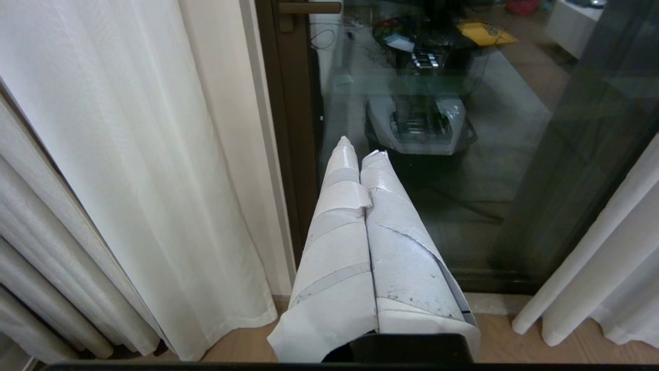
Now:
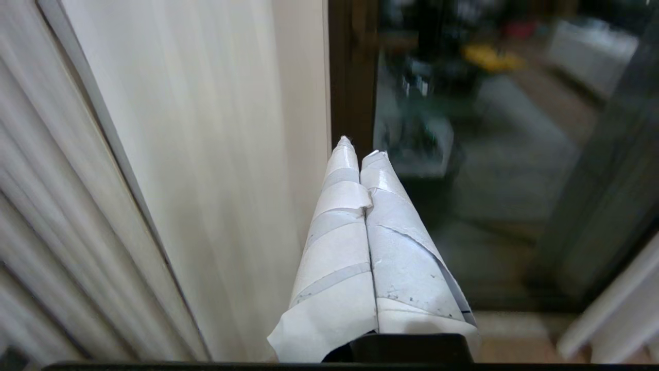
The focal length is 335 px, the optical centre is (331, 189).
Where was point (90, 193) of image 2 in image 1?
[4, 155]
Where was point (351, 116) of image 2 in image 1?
[289, 86]
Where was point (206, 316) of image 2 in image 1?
[143, 282]
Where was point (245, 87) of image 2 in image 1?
[153, 50]
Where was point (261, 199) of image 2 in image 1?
[190, 167]
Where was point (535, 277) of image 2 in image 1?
[495, 257]
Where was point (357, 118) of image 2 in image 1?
[295, 86]
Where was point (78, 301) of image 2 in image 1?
[19, 265]
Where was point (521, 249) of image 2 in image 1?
[479, 228]
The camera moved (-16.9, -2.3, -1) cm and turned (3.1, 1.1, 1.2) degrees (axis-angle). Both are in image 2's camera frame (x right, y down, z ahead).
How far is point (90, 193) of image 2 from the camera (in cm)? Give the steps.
Match in image 1: (4, 155)
Lens distortion: too large to triangulate
Estimated depth ≈ 59.2 cm
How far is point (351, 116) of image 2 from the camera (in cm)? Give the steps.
Match in image 1: (289, 86)
Lens distortion: small
Corrected for the turn = (289, 86) rotated by (-3.1, -1.1, -1.2) degrees = (281, 106)
Parallax in x = 281 - 351 = -70 px
Pixels from centre = 281 - 331 = -50 px
Depth = (focal length * move right - pixels from centre * move ahead) / parallax = (335 * (-16.9) - (-50) * (-1)) / (-70) = (-5661.5 - 50) / (-70) = -5711.5 / (-70) = 81.6 cm
